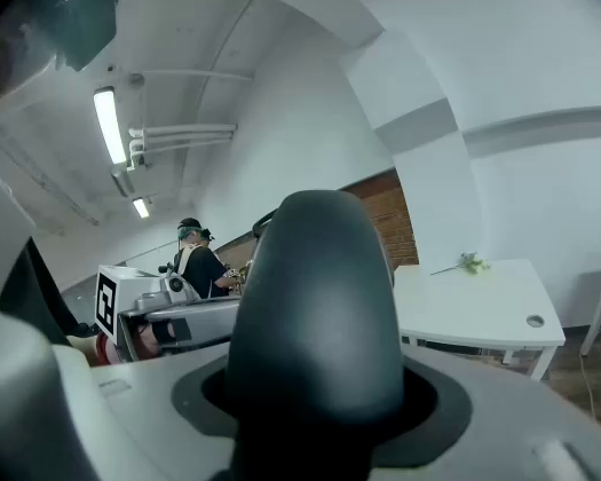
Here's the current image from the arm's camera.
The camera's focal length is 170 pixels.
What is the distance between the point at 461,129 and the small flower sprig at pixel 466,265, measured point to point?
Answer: 27.7 inches
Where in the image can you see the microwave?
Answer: not in frame
